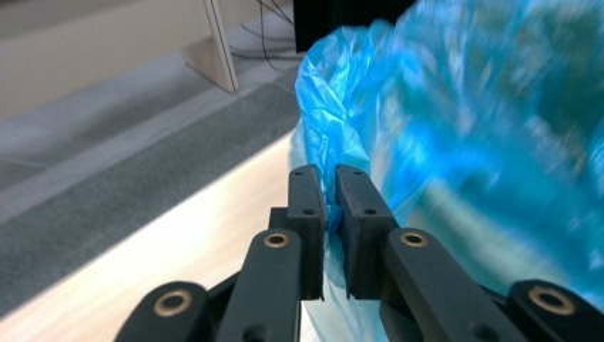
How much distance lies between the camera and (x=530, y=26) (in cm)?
18.2

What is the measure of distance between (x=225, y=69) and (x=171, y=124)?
389 millimetres

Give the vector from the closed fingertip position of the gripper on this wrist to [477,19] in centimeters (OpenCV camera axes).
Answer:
(9.9, -10.0, 7.6)

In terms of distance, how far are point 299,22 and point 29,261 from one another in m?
1.44

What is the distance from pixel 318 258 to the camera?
8.0 cm

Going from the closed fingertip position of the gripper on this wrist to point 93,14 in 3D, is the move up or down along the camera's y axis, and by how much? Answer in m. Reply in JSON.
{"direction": "up", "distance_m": 0.564}

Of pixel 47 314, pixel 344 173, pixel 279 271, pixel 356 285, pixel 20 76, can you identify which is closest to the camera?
pixel 279 271

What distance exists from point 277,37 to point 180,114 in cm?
84.6

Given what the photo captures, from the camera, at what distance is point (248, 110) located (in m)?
1.55

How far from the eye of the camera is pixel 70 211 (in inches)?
46.14

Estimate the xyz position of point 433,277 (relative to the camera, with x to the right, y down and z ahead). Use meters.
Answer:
(0.026, 0.020, 0.059)

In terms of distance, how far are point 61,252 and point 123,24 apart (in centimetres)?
86.4

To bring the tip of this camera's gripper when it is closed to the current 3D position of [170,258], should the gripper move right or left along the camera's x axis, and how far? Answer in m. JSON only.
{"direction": "left", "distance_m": 0.142}

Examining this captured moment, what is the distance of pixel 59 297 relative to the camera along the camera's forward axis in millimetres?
289

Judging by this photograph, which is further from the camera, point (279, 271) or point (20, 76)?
point (20, 76)

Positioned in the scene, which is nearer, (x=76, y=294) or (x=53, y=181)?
(x=76, y=294)

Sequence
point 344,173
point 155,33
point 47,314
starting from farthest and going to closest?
point 155,33 > point 47,314 > point 344,173

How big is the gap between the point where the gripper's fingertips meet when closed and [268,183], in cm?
26.2

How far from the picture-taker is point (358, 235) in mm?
79

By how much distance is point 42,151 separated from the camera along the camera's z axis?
1440mm

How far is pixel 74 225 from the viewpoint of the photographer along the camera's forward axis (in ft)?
3.69

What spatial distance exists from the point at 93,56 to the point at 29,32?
0.19 m

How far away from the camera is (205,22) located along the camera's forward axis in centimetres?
138.7

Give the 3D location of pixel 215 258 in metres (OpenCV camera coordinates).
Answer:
(-0.084, 0.088, 0.306)

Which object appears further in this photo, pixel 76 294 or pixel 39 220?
pixel 39 220

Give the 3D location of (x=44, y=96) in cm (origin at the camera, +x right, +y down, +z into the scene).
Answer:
(-94.0, -27.3, 112.4)

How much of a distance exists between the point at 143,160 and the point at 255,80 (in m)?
0.74
